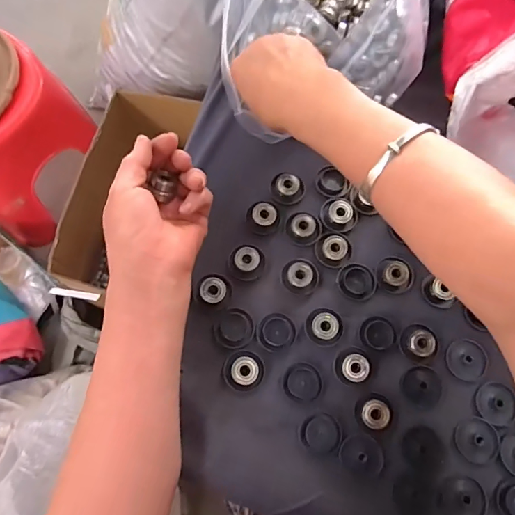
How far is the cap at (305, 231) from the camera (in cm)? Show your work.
Edge pixels: (286, 229), (320, 229)
Actual size ≈ 3.1 cm
Size in the image = 320 - 286 = 34 px
Focal length ≈ 430 px
Depth = focal length × actual size / size in the image = 430 × 3.1 / 34 = 39.2 cm
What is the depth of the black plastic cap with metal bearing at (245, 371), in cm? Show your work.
Edge pixels: (222, 371), (264, 371)
Actual size ≈ 3.4 cm
Size in the image = 264 - 222 = 42 px
Depth = focal length × actual size / size in the image = 430 × 3.4 / 42 = 34.8 cm
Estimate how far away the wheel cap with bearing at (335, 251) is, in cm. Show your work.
Edge pixels: (314, 250), (351, 250)
Actual size ≈ 3.3 cm
Size in the image = 351 - 314 = 37 px
Depth = focal length × actual size / size in the image = 430 × 3.3 / 37 = 38.4 cm
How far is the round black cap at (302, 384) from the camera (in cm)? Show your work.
Edge pixels: (284, 383), (321, 383)
Actual size ≈ 3.0 cm
Size in the image = 321 - 284 = 37 px
Depth = focal length × actual size / size in the image = 430 × 3.0 / 37 = 34.9 cm
